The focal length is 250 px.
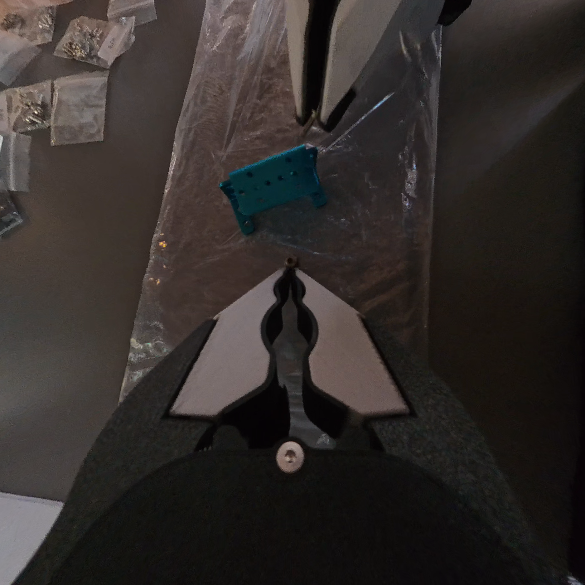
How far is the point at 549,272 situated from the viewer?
0.470 feet

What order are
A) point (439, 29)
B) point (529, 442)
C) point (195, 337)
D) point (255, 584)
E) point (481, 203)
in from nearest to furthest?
point (255, 584), point (195, 337), point (529, 442), point (481, 203), point (439, 29)

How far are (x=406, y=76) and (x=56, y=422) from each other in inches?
12.42

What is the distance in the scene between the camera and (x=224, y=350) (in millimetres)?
81

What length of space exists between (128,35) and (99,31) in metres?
0.028

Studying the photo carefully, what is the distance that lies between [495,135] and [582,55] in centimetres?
8.1

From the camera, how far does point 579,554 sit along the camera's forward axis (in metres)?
0.119

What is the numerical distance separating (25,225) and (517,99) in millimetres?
340

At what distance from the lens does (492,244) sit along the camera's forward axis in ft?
0.487

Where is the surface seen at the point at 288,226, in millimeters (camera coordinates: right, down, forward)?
(-3, -42, 161)

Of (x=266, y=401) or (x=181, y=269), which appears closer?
(x=266, y=401)

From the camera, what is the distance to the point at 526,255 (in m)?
0.146

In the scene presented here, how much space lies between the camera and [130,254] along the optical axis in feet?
0.548

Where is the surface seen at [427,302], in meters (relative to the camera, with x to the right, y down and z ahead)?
(0.079, 0.006, 0.146)

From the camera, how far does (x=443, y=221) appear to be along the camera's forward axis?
153mm

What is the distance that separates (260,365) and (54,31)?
316 millimetres

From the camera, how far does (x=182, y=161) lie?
17.4 cm

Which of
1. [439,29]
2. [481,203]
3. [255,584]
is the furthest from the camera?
[439,29]

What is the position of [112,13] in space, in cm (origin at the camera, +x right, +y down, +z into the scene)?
(-13.9, -21.6, 19.8)

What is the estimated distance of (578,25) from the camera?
16.7 cm

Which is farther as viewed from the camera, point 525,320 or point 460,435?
point 525,320

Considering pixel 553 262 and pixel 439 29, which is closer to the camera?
pixel 553 262

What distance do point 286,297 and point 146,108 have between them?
0.585 ft
